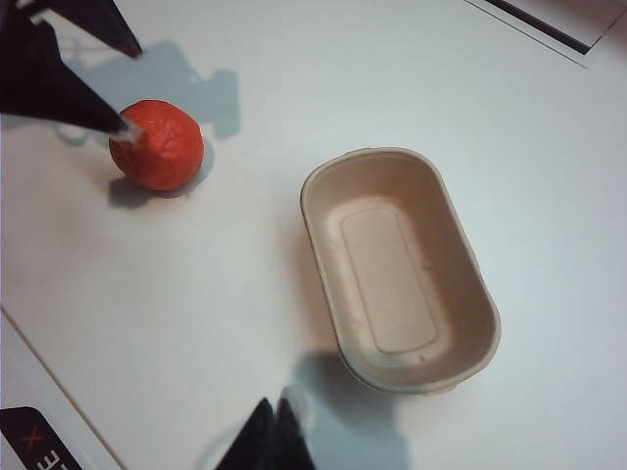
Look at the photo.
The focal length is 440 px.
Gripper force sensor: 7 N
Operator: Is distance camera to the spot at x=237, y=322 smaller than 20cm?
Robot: No.
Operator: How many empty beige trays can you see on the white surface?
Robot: There is one empty beige tray.
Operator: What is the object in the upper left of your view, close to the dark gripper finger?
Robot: It is a round, red ball-like object.
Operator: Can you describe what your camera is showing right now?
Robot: I see a white surface with an empty beige rounded tray and a round red object on it, with dark gripper fingers at the left and bottom edges and part of a black label in the lower left corner.
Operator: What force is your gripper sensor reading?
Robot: 7 N
